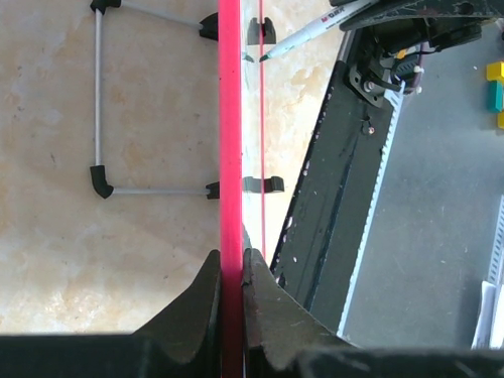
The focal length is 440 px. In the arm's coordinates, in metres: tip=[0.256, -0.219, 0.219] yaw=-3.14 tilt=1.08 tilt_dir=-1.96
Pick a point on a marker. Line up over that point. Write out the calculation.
Marker: at (342, 12)
Going straight down, the gripper lands at: (70, 248)
Gap right in the picture: about 0.114 m
Gap up in the picture: about 0.147 m
Picture right, in the arm's axes = (cos(yaw), sin(yaw)) = (cos(-3.14), sin(-3.14)) = (-1.000, -0.002)
Picture up, in the arm's axes = (-sin(yaw), cos(yaw)) = (0.002, -1.000)
Move = gap right * picture right + gap up * picture up = 0.114 * (-1.000, -0.002) + 0.147 * (0.002, -1.000) = (-0.114, -0.147) m
Target = tip + move = (0.256, -0.219) + (-0.114, -0.147) = (0.142, -0.366) m
Length of the move = sqrt((-0.114)^2 + (-0.147)^2) = 0.186 m
Lined up already (within 0.02 m)? 0.186 >= 0.02, so no
